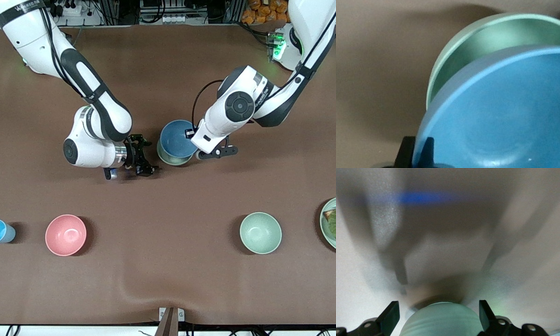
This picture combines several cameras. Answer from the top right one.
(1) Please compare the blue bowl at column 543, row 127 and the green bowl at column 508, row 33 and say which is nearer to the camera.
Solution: the blue bowl
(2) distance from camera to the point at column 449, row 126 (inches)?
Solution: 7.0in
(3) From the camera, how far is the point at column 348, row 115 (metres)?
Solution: 0.254m
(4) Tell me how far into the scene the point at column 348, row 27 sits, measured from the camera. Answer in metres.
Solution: 0.214m
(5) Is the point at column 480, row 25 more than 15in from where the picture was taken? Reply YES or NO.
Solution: NO
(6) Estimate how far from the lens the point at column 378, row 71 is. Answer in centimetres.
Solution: 23.8cm
